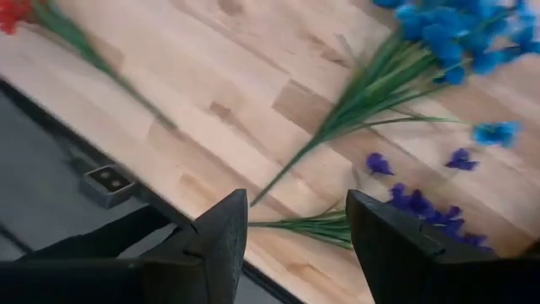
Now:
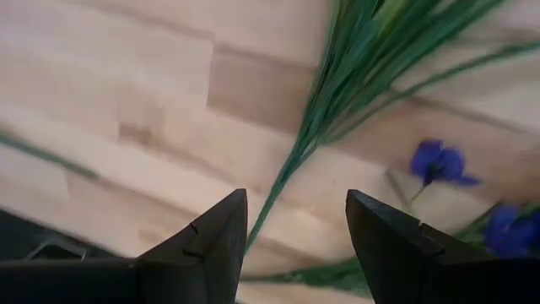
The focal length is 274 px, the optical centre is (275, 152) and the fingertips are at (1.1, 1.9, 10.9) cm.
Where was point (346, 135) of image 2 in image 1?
[337, 140]
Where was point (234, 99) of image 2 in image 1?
[288, 107]
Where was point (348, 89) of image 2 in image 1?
[345, 117]
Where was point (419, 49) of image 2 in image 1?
[379, 107]
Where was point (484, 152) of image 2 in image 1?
[398, 164]
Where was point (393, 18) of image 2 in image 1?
[375, 90]
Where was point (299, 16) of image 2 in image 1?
[333, 79]
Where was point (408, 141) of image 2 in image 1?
[366, 151]
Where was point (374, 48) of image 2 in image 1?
[362, 102]
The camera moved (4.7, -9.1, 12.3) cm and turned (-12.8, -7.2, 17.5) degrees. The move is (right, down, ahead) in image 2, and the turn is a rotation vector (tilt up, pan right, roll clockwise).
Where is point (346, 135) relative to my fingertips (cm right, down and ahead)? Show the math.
In image 1: (337, 140)
Lens distortion: small
Without the rotation = (337, 140) rotated by (12.8, 7.2, -17.5) degrees = (361, 51)
Shift in y = 51 - 135 = -84 px
Pixels from centre = 51 - 152 = -101 px
Depth = (focal length * move down - pixels from centre * move ahead) / shift = (274 * (-9.1) - (-101) * 12.3) / (-84) = (-2493.4 - (-1242.3)) / (-84) = -1251.1 / (-84) = 14.9 cm
Right of the camera = (x - centre x) * depth / focal length = (346 - 275) * 14.9 / 274 = 3.9 cm
Down from the camera = (y - centre y) * depth / focal length = (135 - 152) * 14.9 / 274 = -0.9 cm
From the fingertips = (right, down, depth) - fingertips = (3.9, -0.9, 14.9) - (1.1, 1.9, 10.9) = (2.8, -2.8, 4.0) cm
Between the fingers? no
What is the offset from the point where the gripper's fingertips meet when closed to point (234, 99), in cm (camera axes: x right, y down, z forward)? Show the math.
In image 1: (288, 107)
Lens distortion: small
Without the rotation = (288, 107) rotated by (12.8, 7.2, -17.5) degrees = (299, 33)
Shift in y = 33 - 99 = -66 px
Pixels from centre = 33 - 152 = -119 px
Depth = (focal length * move down - pixels from centre * move ahead) / shift = (274 * (-9.1) - (-119) * 12.3) / (-66) = (-2493.4 - (-1463.7)) / (-66) = -1029.7 / (-66) = 15.6 cm
Right of the camera = (x - centre x) * depth / focal length = (234 - 275) * 15.6 / 274 = -2.3 cm
Down from the camera = (y - centre y) * depth / focal length = (99 - 152) * 15.6 / 274 = -3.0 cm
From the fingertips = (right, down, depth) - fingertips = (-2.3, -3.0, 15.6) - (1.1, 1.9, 10.9) = (-3.4, -4.9, 4.7) cm
Between the fingers? no
